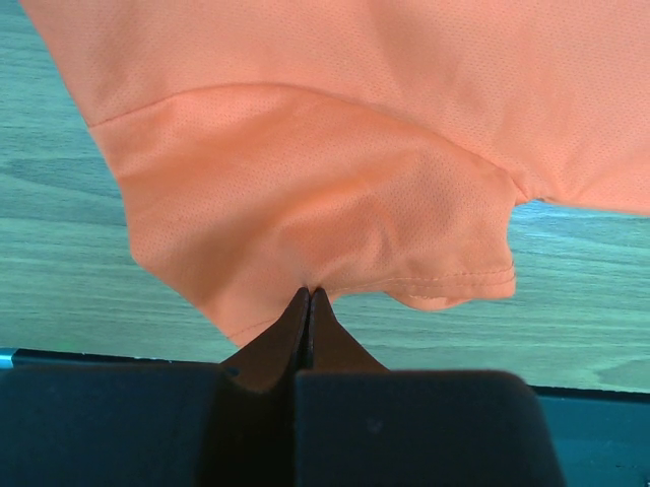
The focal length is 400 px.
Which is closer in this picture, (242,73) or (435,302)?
(242,73)

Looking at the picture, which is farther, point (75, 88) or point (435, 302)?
point (435, 302)

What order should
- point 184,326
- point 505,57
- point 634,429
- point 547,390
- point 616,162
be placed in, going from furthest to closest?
point 634,429 → point 547,390 → point 184,326 → point 616,162 → point 505,57

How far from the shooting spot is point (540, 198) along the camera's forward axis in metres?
0.166

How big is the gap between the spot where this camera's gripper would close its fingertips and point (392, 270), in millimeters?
38

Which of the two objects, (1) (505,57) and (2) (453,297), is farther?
(2) (453,297)

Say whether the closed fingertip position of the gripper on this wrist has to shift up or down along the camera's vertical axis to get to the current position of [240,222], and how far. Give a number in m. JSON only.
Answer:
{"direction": "up", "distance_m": 0.029}

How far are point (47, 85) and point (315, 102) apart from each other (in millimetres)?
102

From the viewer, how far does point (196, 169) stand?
15.0 centimetres

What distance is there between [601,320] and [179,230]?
226mm

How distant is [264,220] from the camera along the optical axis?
0.156 metres

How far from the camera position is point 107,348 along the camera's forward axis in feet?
0.711

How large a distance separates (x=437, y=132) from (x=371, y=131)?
0.025 m

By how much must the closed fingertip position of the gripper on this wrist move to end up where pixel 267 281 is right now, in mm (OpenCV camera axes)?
(-19, -5, 18)

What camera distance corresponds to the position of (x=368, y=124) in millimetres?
146

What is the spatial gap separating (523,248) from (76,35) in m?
0.202

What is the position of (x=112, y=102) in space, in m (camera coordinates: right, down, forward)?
(-0.077, -0.052, 0.141)

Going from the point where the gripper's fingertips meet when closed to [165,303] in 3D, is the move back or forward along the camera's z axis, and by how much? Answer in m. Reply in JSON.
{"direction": "forward", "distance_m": 0.053}

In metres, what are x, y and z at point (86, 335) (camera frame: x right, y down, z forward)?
(-0.129, 0.047, 0.211)

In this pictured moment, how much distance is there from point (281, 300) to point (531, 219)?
0.400 ft

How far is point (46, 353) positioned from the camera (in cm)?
21.7

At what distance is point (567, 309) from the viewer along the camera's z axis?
215 millimetres

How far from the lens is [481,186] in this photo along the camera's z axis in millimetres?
151

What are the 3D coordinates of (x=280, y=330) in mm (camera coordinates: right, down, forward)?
(-12, 21, 101)

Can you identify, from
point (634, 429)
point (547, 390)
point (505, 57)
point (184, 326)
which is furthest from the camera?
point (634, 429)

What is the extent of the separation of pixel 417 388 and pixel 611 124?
16.7 cm

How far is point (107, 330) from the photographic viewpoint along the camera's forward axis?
0.210 m
